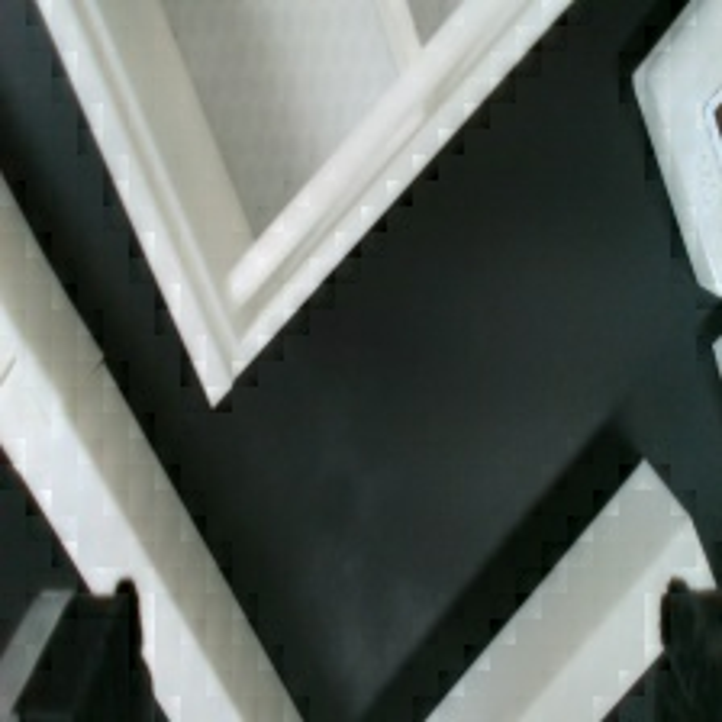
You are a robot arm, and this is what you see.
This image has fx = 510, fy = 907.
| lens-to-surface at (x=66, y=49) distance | 0.119 metres |
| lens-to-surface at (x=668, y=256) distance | 0.194 metres |
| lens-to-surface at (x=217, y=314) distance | 0.134 metres |
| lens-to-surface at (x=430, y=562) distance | 0.210 metres |
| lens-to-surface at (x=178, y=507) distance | 0.200 metres |
